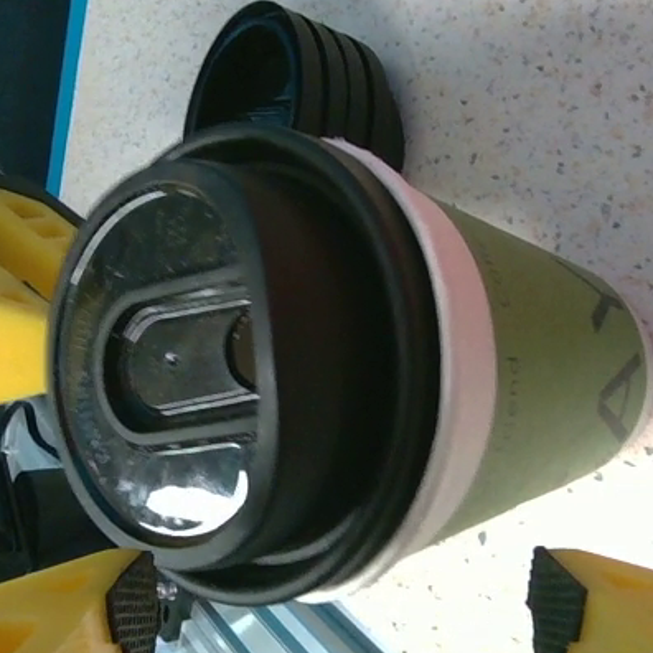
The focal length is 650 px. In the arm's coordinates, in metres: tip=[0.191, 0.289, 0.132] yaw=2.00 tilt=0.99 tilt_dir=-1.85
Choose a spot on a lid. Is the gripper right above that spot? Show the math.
Lid: at (342, 83)
Going straight down, the gripper lands at: (396, 568)
Offset right in the picture: about -0.085 m
Offset up in the picture: about 0.138 m
Picture right, in the arm's axes = (cos(yaw), sin(yaw)) = (cos(2.00), sin(2.00)) = (-0.416, 0.909)
Picture up, in the arm's axes = (-sin(yaw), cos(yaw)) = (-0.909, -0.416)
Move = offset right * picture right + offset up * picture up = -0.085 * (-0.416, 0.909) + 0.138 * (-0.909, -0.416) = (-0.090, -0.135) m
New position = tip + move = (0.191, 0.289) + (-0.090, -0.135) = (0.101, 0.154) m
Distance to move = sqrt((-0.090)^2 + (-0.135)^2) = 0.162 m
Lined up (within 0.02 m)? 0.162 >= 0.02, so no
